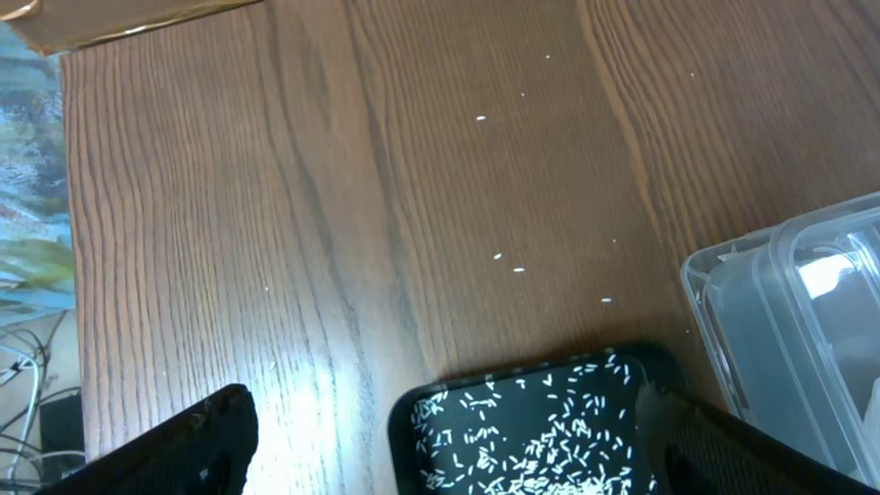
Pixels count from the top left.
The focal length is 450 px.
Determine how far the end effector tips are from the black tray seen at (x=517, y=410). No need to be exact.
around 9 inches
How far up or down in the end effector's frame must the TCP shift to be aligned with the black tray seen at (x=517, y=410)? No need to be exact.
7 inches down
